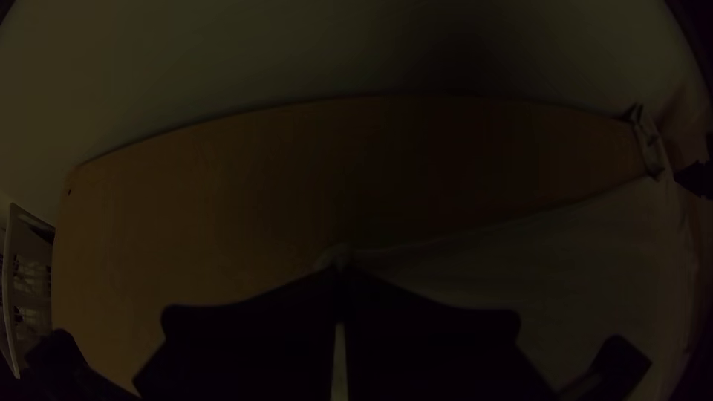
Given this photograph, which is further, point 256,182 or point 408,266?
point 256,182

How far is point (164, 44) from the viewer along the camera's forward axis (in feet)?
0.377

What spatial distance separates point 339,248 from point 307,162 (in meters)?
0.051

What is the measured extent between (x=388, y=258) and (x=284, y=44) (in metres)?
0.144

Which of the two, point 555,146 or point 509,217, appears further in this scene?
point 555,146

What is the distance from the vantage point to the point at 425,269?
108 millimetres

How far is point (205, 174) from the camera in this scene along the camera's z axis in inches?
5.61

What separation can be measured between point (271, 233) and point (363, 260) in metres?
0.050

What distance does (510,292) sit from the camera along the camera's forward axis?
102 millimetres

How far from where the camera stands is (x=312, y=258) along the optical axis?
12.3cm

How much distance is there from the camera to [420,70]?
0.550 feet

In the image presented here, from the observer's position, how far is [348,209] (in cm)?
13.1

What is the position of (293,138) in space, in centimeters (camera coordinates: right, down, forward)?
(-2.7, -3.8, 14.7)

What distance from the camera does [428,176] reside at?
13.4cm

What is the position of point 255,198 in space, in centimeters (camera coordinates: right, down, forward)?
(-4.6, -0.3, 13.5)

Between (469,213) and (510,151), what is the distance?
0.194 ft

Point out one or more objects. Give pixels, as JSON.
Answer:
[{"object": "t-shirt", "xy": [578, 260]}]
